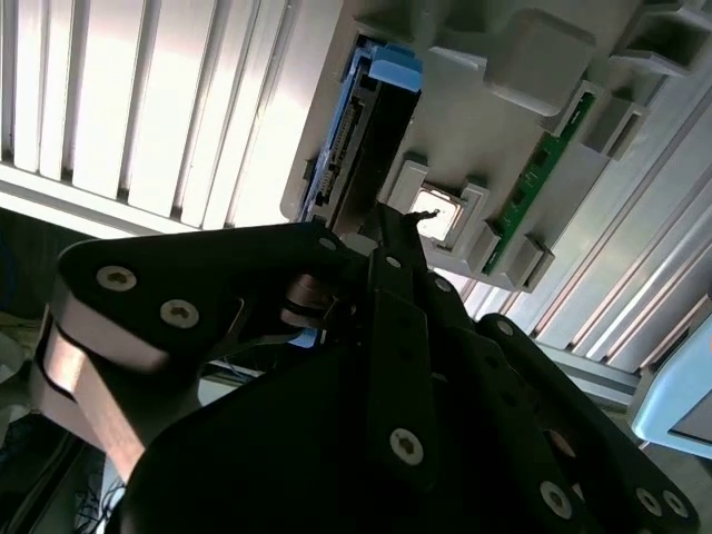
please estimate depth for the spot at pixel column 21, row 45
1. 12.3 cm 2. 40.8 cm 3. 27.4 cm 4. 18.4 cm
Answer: 3.
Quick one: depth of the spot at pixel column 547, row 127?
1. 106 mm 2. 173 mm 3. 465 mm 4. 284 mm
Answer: 4.
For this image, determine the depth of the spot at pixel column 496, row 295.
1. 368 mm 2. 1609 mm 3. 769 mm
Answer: 1.
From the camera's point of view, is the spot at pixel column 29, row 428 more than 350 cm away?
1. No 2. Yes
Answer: 1.
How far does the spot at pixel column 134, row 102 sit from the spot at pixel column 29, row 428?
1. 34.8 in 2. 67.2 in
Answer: 2.
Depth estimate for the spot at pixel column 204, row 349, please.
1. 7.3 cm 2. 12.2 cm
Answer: 1.
